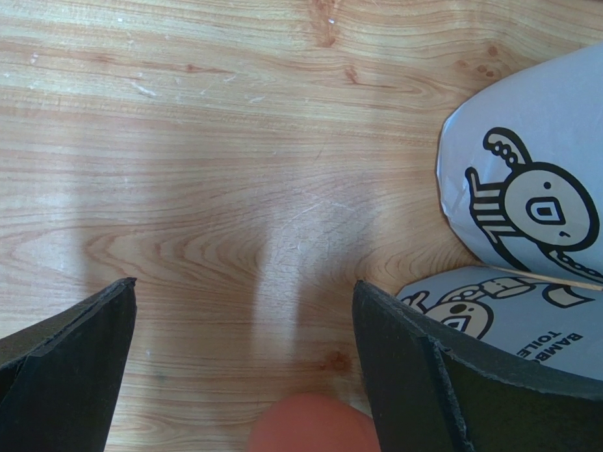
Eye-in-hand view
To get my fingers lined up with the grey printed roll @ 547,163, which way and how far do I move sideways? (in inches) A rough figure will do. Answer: right: 4 in
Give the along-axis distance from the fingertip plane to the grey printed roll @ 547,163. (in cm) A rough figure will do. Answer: 4 cm
